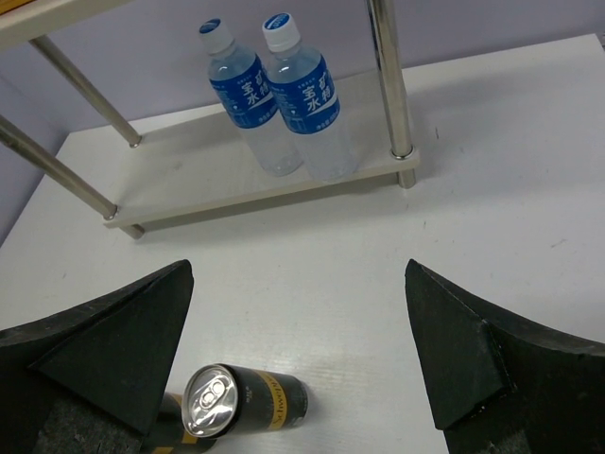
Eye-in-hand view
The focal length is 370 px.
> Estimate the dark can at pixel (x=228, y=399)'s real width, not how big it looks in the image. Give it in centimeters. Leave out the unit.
5.1
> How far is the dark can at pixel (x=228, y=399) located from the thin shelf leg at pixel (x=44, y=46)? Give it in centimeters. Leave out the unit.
52.8
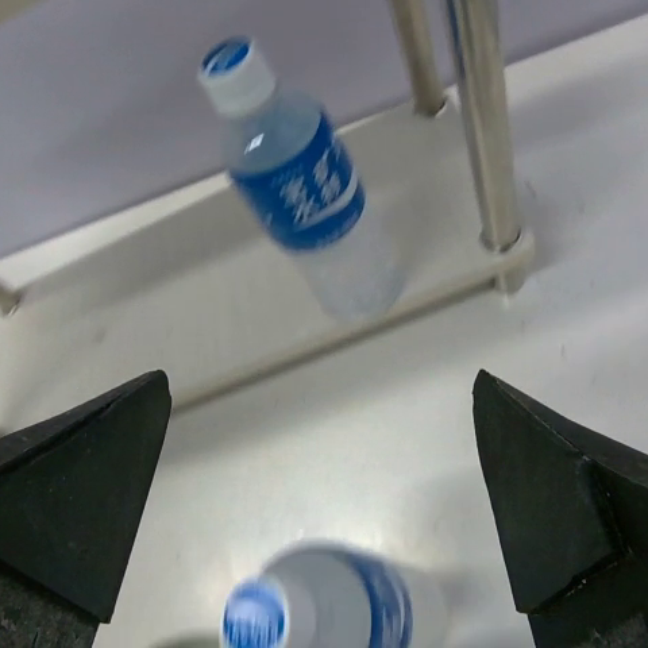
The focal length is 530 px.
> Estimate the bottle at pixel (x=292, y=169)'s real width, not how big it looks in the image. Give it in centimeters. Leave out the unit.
5.8
